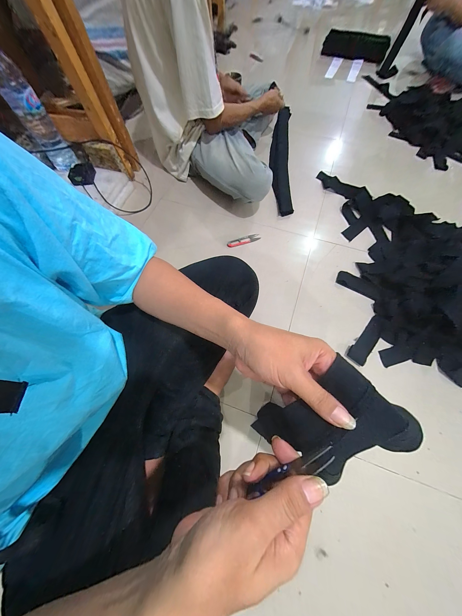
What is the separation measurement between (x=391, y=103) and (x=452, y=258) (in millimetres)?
998

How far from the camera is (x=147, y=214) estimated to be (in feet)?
2.620

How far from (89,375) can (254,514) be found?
0.260 m

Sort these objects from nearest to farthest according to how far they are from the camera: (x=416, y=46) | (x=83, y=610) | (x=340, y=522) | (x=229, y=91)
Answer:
(x=83, y=610)
(x=340, y=522)
(x=229, y=91)
(x=416, y=46)

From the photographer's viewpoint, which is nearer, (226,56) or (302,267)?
(302,267)

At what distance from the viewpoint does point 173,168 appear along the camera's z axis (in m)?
0.776

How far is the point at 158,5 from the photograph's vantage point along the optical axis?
42.6 cm

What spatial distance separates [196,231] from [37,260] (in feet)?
1.941

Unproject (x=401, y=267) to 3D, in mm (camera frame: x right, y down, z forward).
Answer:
(517, -123, 610)

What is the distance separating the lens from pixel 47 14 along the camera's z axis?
0.427 meters

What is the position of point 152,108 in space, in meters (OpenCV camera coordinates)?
(-0.242, -0.615, 0.619)

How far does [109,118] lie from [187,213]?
0.358m

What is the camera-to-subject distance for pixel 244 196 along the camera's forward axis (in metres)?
0.656

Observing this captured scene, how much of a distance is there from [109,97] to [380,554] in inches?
51.95

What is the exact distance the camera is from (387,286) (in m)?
0.597

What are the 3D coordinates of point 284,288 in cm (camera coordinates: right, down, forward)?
(17.0, -6.3, 64.1)

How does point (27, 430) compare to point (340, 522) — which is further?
point (340, 522)

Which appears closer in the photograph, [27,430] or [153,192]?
[27,430]

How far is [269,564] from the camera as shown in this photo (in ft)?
0.452

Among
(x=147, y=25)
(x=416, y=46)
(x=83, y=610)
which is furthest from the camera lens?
(x=416, y=46)

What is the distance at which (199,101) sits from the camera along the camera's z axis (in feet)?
1.873

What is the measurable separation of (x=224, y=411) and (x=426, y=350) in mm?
539

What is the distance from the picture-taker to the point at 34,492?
268mm
